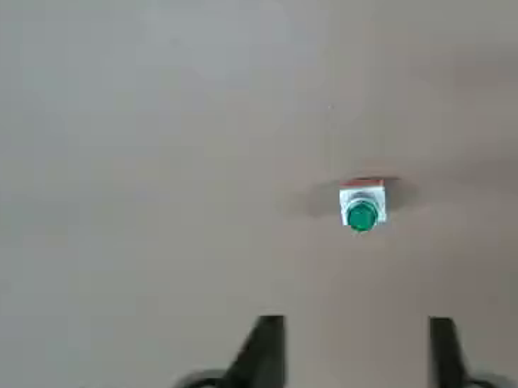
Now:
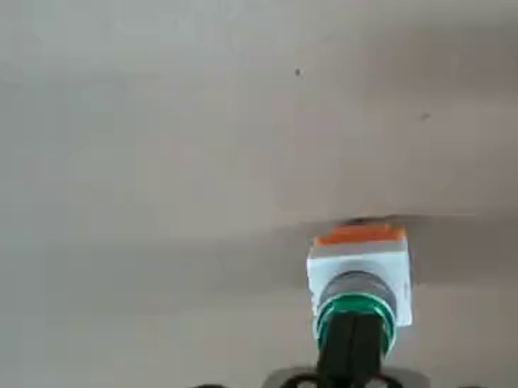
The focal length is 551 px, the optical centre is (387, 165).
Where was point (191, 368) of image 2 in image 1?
[276, 256]
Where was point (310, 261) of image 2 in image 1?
[341, 191]
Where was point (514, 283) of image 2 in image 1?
[437, 210]
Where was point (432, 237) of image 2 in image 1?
[396, 186]
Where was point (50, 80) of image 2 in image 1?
[215, 111]
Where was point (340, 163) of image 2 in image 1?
[352, 151]
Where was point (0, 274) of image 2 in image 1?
[182, 207]
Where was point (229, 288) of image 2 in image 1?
[297, 213]
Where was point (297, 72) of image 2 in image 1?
[332, 108]
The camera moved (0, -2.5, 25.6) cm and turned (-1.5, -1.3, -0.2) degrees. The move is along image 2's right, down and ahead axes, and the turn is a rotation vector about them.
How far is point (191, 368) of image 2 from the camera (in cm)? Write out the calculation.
In image 1: (276, 256)
Lens distortion: small
With the camera's turn undone = (276, 256) rotated by (1.5, 1.3, 0.2) degrees = (289, 241)
Parallax in y = 241 − 368 = -127 px
Pixels from centre = 241 − 165 = 76 px
Depth = (focal length × move down − pixels from centre × move ahead) / parallax = (551 × (-2.5) − 76 × 25.6) / (-127) = (-1377.5 − 1945.6) / (-127) = -3323.1 / (-127) = 26.2 cm
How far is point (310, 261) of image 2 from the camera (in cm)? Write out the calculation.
In image 1: (341, 191)
Lens distortion: small
With the camera's turn undone = (341, 191) rotated by (1.5, 1.3, 0.2) degrees = (354, 176)
Parallax in y = 176 − 261 = -85 px
Pixels from centre = 176 − 165 = 11 px
Depth = (focal length × move down − pixels from centre × move ahead) / parallax = (551 × (-2.5) − 11 × 25.6) / (-85) = (-1377.5 − 281.6) / (-85) = -1659.1 / (-85) = 19.5 cm
